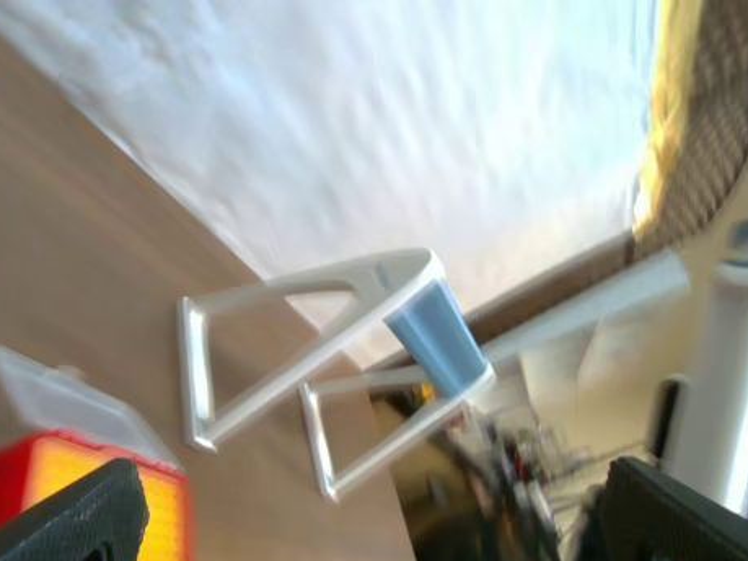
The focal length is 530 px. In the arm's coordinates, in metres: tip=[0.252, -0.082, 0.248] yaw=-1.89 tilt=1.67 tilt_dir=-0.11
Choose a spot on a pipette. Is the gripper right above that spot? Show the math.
Pipette: pixel (739, 392)
Spot straight below the gripper: left of the picture
Offset right in the picture ≈ 0.114 m
Offset up in the picture ≈ 0.157 m
Picture right, in the arm's axes = (cos(yaw), sin(yaw)) = (cos(-1.89), sin(-1.89)) = (-0.314, -0.949)
Picture up, in the arm's axes = (-sin(yaw), cos(yaw)) = (0.949, -0.314)
Move = offset right × picture right + offset up × picture up = 0.114 × (-0.314, -0.949) + 0.157 × (0.949, -0.314) = (0.113, -0.157) m
Goal = tip + move = (0.252, -0.082) + (0.113, -0.157) = (0.365, -0.239) m
Length of the move = √(0.113² + (-0.157)²) = 0.193 m
Lined up (within 0.02 m)? 0.193 ≥ 0.02, so no
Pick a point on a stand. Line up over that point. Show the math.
Stand: pixel (313, 367)
Spot straight below the gripper: left of the picture
Offset right in the picture ≈ 0.079 m
Offset up in the picture ≈ 0.373 m
Picture right, in the arm's axes = (cos(yaw), sin(yaw)) = (cos(-1.89), sin(-1.89)) = (-0.314, -0.949)
Picture up, in the arm's axes = (-sin(yaw), cos(yaw)) = (0.949, -0.314)
Move = offset right × picture right + offset up × picture up = 0.079 × (-0.314, -0.949) + 0.373 × (0.949, -0.314) = (0.329, -0.192) m
Goal = tip + move = (0.252, -0.082) + (0.329, -0.192) = (0.581, -0.274) m
Length of the move = √(0.329² + (-0.192)²) = 0.381 m
Lined up before the move (within 0.02 m)? 0.381 ≥ 0.02, so no
